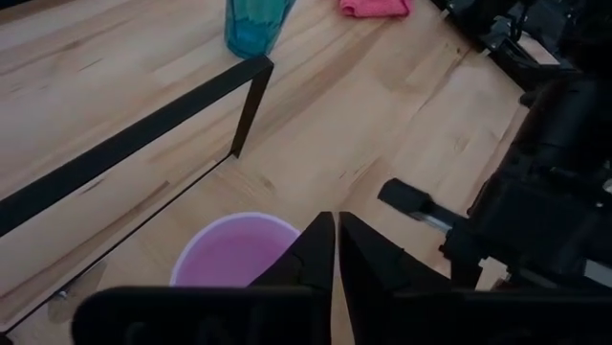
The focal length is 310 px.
From the fingertips, the distance to the teal tumbler seen at (255, 17) comes to 303mm.
